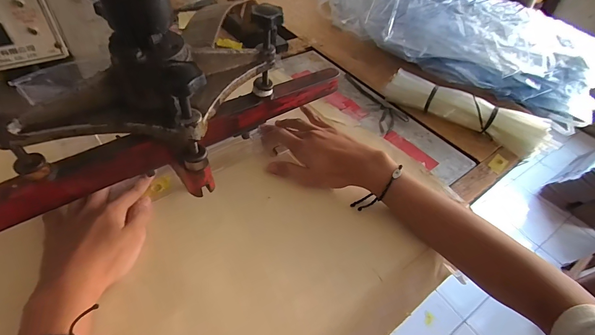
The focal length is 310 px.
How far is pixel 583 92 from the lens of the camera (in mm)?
697

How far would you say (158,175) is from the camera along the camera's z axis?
1.327ft

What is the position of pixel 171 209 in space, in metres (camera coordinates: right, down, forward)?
(-0.150, 0.050, 0.374)

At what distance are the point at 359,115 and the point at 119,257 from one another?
0.399m

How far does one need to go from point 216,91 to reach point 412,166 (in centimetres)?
29.9

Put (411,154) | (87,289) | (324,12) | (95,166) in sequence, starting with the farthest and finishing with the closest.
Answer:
(324,12)
(411,154)
(95,166)
(87,289)

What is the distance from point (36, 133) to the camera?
244 mm

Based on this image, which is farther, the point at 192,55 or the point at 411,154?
the point at 411,154

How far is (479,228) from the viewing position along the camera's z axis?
1.179ft

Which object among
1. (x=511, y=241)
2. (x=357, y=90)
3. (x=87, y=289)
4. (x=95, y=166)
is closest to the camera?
(x=87, y=289)

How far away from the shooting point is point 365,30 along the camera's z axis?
2.050 feet

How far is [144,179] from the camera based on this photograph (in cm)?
37.9

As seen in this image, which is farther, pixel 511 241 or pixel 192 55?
pixel 511 241

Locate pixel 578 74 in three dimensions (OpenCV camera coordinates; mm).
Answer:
(542, -179, 605)

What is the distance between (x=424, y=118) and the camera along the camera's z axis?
1.782 feet

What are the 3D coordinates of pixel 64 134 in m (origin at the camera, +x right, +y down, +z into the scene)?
(-0.187, -0.026, 0.250)

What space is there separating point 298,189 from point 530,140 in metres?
0.378

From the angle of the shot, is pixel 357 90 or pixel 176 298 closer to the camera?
pixel 176 298

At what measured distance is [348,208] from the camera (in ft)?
1.305

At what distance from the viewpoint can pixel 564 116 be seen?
652mm

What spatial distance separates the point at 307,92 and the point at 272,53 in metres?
0.091

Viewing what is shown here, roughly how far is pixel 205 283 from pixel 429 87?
0.467m

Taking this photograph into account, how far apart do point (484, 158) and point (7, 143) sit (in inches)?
22.58
